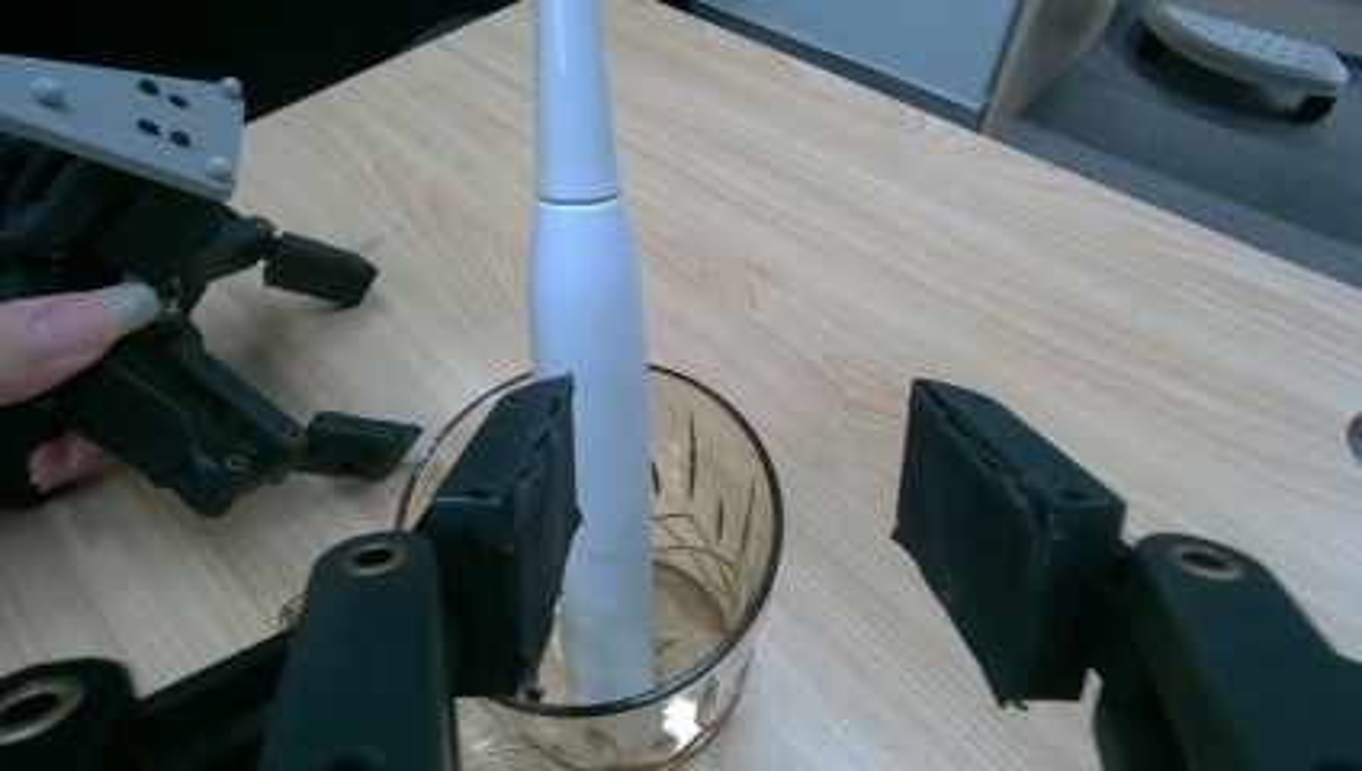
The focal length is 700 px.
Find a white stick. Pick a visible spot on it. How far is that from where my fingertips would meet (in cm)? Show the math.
Where the fingertips would meet: at (735, 425), depth ≈ 11.2 cm
White stick: at (589, 335), depth ≈ 13.5 cm
Forward = object depth - fingertip depth = 13.5 - 11.2 = 2.3 cm
Right of the fingertips ≈ -2.6 cm
Down from the fingertips ≈ -1.6 cm
Straight-line distance = sqrt(forward^2 + right^2 + down^2) = sqrt(2.3^2 + (-2.6)^2 + (-1.6)^2) = 3.8 cm
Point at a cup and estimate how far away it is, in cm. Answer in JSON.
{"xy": [717, 489], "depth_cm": 17.9}
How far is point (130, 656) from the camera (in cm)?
22.2
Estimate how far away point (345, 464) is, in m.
0.24
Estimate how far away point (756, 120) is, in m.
0.40
